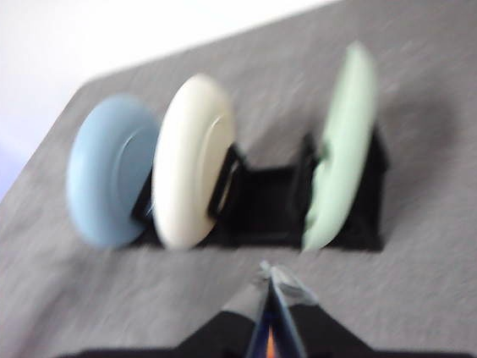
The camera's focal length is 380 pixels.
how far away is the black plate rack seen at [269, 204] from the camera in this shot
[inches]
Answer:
19.3
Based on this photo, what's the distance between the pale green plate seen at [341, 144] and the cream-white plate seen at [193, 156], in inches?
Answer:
6.1
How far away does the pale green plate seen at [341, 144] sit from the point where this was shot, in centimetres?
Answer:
26.8
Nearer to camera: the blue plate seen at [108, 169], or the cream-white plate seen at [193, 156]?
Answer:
cream-white plate
